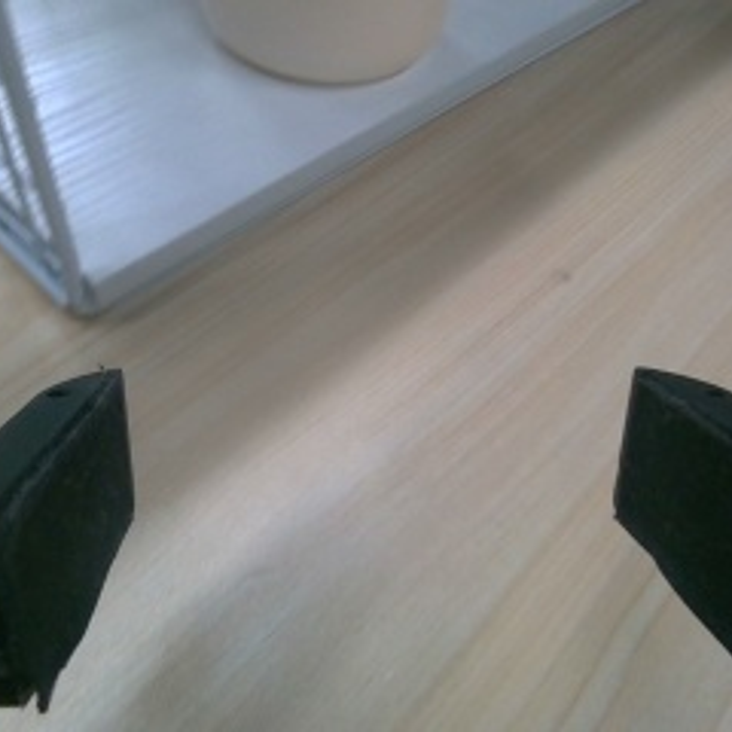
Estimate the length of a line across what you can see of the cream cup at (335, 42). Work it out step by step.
True span ~ 7.5 cm
Edge pixels: (221, 42), (434, 42)
Span in the image = 434 - 221 = 213 px
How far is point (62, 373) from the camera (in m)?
0.163
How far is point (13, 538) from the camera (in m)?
0.065
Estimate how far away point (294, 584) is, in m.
0.138
